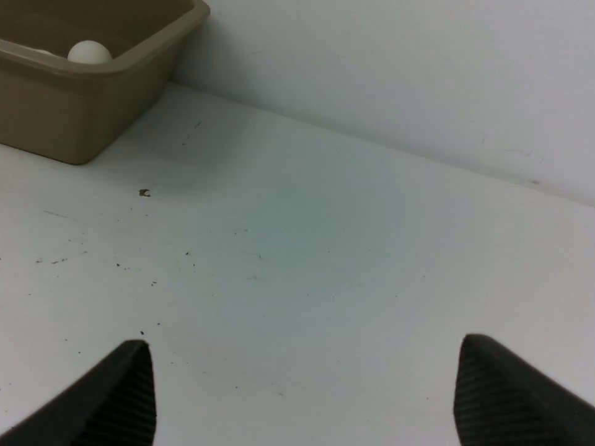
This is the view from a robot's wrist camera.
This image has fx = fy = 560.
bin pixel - [35, 104]
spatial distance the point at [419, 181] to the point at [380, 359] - 25 cm
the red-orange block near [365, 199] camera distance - red-orange block not found
